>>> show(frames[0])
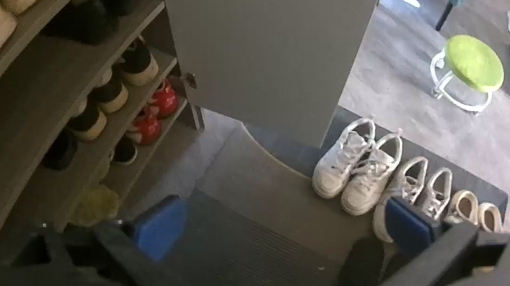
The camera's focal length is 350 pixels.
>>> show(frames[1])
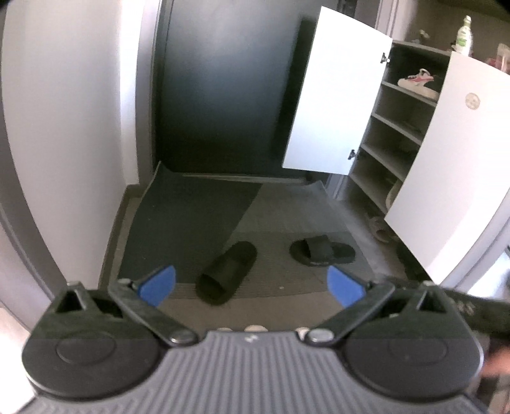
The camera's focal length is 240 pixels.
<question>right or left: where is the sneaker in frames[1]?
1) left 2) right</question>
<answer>2</answer>
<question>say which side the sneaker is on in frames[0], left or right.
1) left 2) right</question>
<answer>2</answer>
